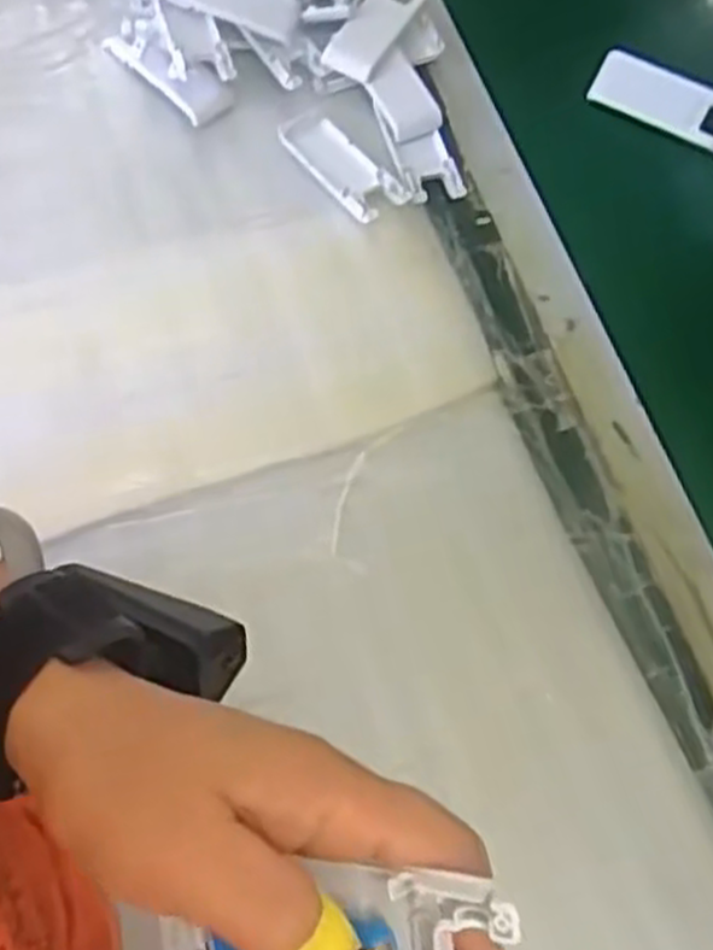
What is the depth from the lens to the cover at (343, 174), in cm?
66.1
